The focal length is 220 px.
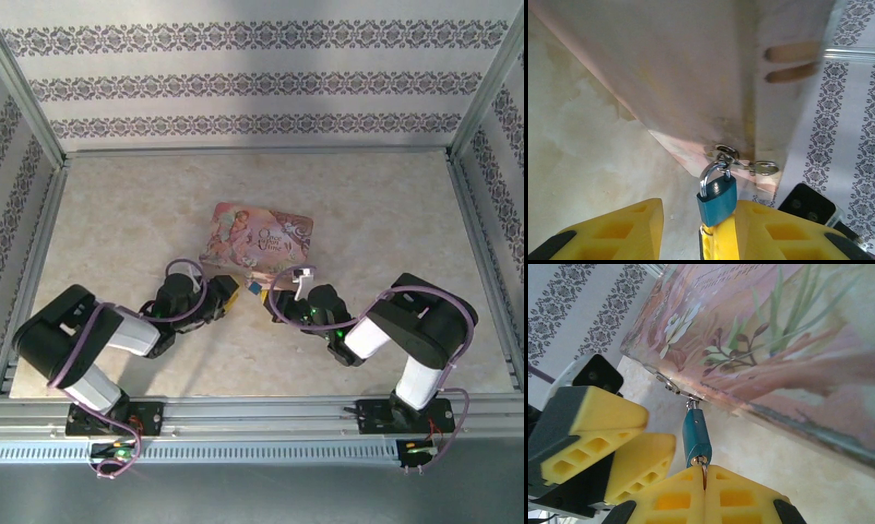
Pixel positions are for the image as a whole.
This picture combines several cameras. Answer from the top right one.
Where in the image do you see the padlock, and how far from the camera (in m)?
(717,200), 0.120 m

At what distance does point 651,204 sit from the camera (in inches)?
3.26

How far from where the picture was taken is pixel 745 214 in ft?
0.253

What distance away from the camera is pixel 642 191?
150 mm

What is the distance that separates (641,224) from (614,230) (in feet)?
0.037

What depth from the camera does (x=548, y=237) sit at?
8.8 cm

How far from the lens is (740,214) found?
0.084m

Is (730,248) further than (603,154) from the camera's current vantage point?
Yes

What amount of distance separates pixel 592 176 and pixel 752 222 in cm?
7.9

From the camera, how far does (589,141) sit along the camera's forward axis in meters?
0.099

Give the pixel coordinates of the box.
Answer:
[690, 64]

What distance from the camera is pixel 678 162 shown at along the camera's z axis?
0.194 metres

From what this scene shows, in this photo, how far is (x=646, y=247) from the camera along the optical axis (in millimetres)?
67

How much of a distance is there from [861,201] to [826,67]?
0.438m

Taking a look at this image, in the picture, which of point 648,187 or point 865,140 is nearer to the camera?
point 648,187

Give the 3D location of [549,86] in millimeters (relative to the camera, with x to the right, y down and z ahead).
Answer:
(-55, -16, 77)

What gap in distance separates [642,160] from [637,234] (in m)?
0.083

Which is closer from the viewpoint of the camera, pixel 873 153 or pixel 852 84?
pixel 873 153

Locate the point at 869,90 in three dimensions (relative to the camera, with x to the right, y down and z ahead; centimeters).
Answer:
(53.2, -12.5, 68.4)
